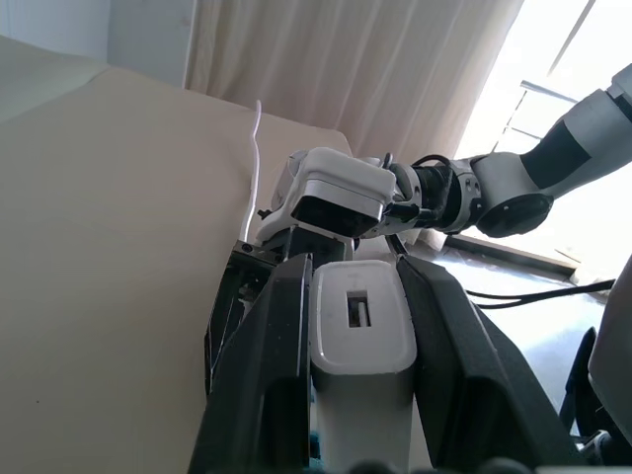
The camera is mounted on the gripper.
Operator: Find a white charger and give the pixel.
Robot: (362, 342)
Operator: Which is nearer in depth, the point at (361, 452) or the point at (263, 19)?
Robot: the point at (361, 452)
